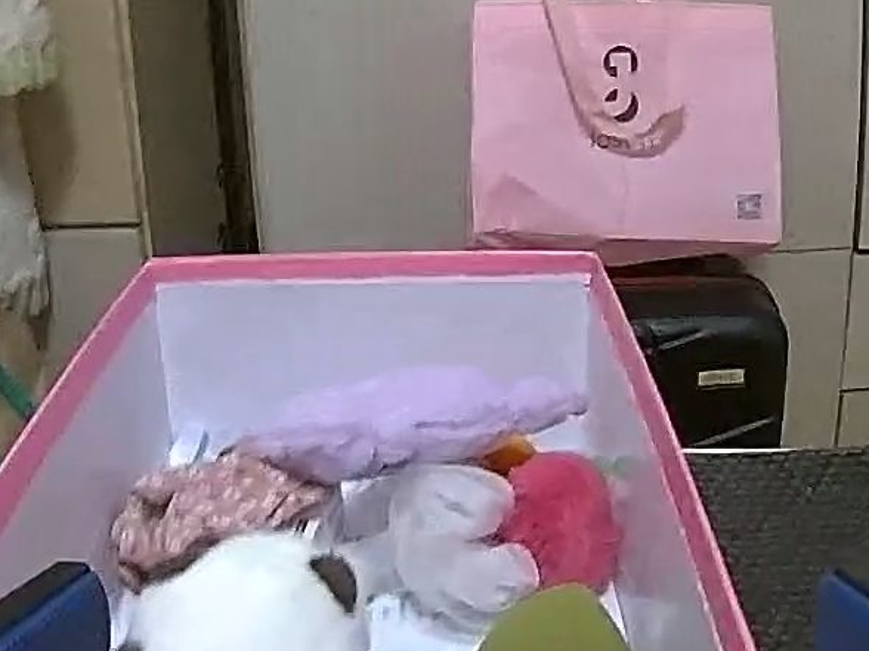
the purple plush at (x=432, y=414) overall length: 12.6 cm.
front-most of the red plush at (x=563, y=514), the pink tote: The red plush.
